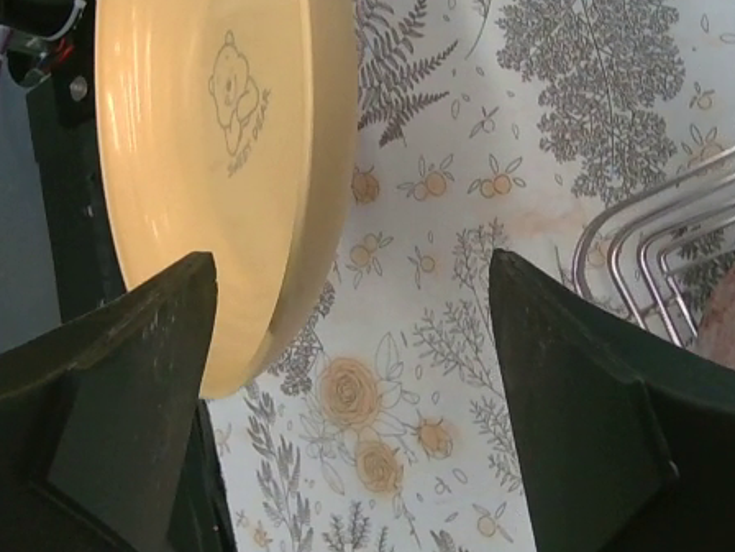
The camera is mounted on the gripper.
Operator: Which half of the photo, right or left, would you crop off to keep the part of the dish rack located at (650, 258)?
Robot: left
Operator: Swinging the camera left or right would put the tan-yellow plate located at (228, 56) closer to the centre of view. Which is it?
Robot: left
